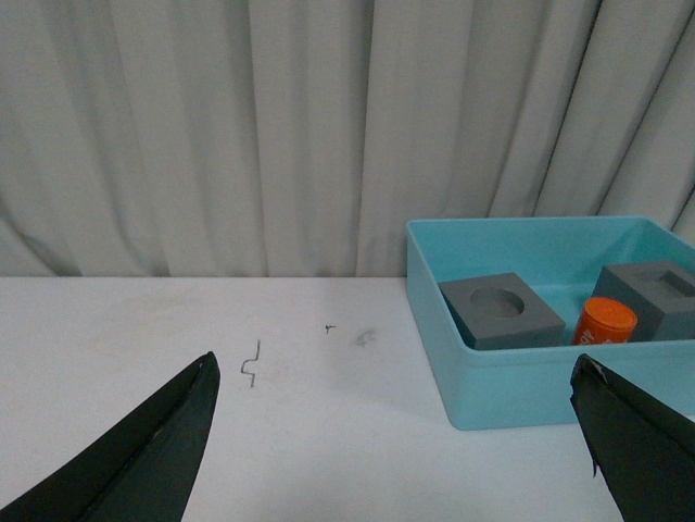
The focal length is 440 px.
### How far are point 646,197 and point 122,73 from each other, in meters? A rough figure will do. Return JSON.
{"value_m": 0.63}

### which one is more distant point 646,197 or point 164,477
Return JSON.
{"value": "point 646,197"}

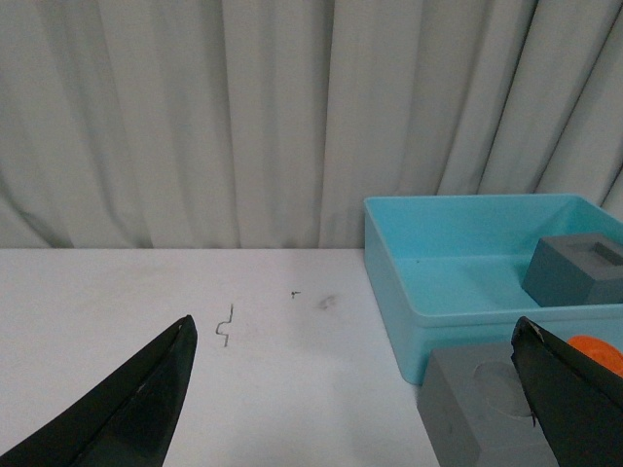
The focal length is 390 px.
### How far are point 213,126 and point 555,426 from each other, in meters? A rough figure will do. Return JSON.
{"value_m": 0.48}

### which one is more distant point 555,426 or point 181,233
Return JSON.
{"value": "point 181,233"}

